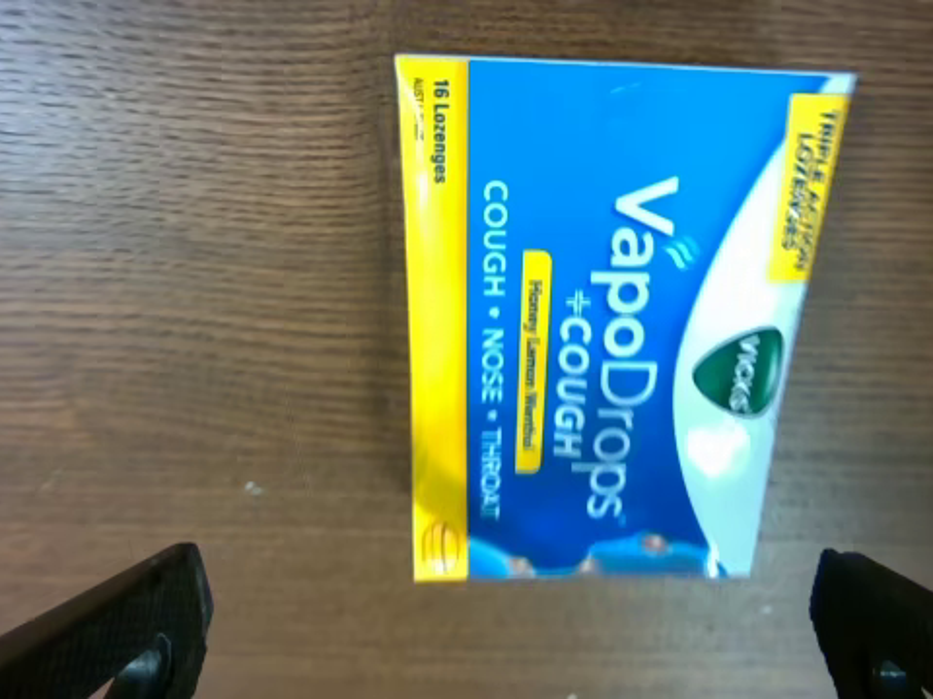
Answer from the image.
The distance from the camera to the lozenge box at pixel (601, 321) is 0.123 m.
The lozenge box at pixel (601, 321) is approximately 0.077 m in width.
